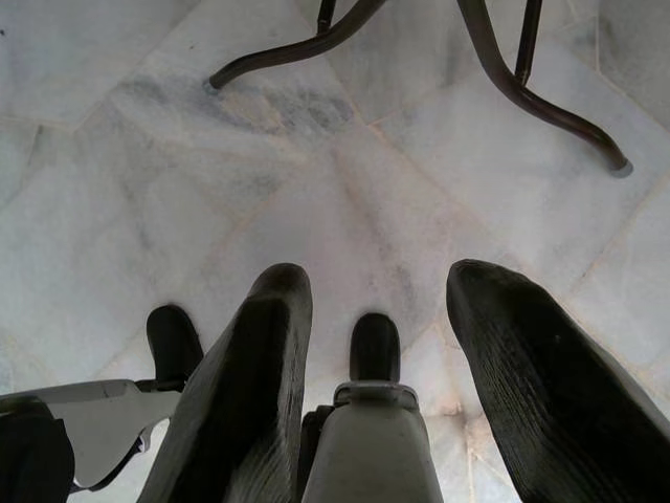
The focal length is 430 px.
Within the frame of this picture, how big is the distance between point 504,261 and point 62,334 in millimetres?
703

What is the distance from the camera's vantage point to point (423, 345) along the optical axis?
0.627m

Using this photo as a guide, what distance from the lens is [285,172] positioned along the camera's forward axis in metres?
0.664

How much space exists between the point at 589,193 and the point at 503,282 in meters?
0.662

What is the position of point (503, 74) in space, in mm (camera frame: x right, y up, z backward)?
(189, 190, -465)

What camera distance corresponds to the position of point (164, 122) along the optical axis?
27.06 inches

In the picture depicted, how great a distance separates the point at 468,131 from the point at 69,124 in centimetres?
65.2

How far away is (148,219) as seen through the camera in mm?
675

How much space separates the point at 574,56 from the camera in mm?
643

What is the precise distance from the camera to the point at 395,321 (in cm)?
63.3

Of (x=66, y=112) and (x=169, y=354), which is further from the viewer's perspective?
(x=66, y=112)

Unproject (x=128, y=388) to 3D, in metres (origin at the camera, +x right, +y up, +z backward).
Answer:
(-0.218, -0.151, -0.446)

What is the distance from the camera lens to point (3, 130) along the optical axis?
0.709 meters

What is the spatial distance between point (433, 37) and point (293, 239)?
0.387 meters

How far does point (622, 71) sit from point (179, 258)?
2.434 feet

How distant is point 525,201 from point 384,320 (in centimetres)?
27.9

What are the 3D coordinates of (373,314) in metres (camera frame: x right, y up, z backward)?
(0.060, -0.103, -0.633)

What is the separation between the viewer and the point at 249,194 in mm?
666

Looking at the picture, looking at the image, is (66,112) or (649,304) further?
(66,112)

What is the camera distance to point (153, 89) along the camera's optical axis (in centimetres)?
69.4
